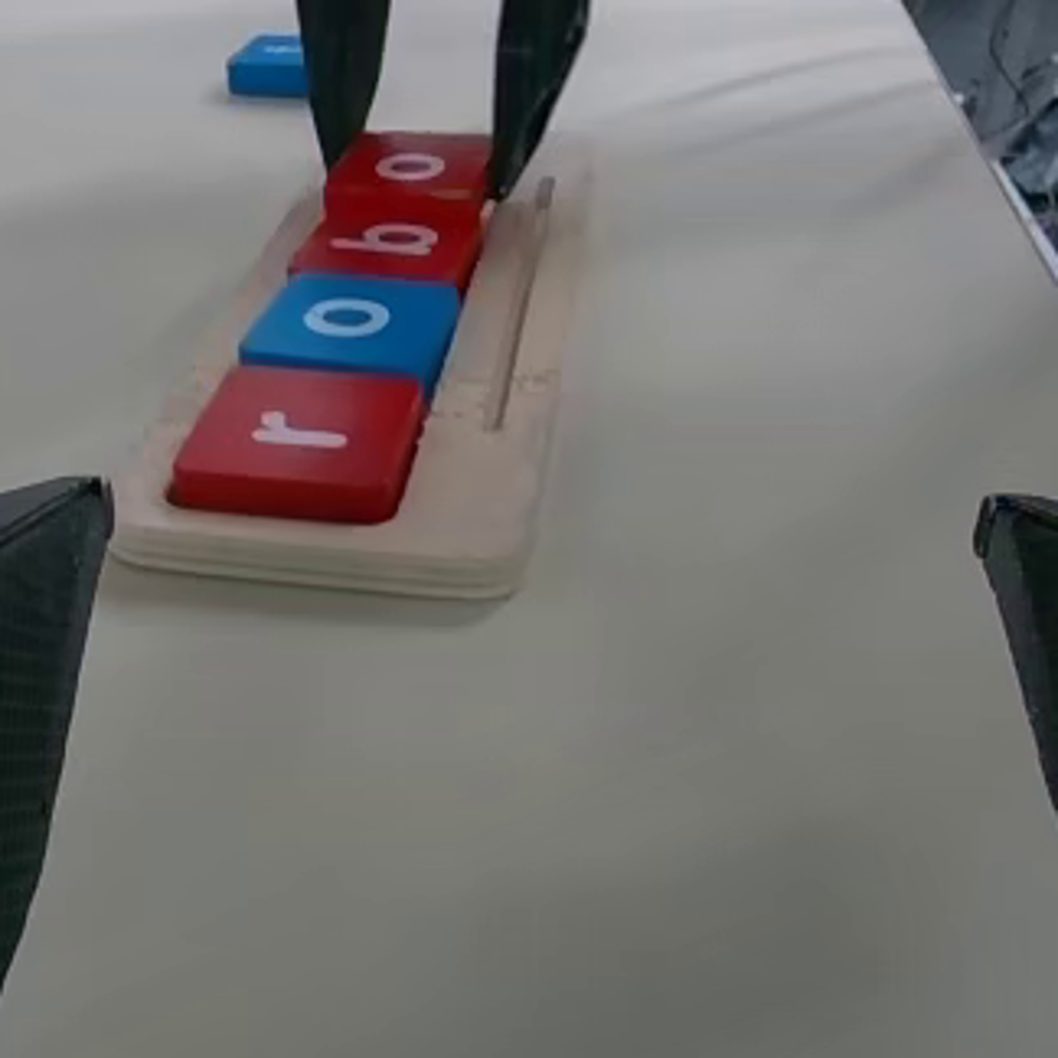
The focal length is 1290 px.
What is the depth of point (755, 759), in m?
0.14
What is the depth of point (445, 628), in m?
0.16
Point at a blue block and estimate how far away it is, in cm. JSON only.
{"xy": [331, 321], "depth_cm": 20.8}
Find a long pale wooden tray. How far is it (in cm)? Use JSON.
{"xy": [462, 540], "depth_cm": 16.7}
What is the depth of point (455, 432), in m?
0.19
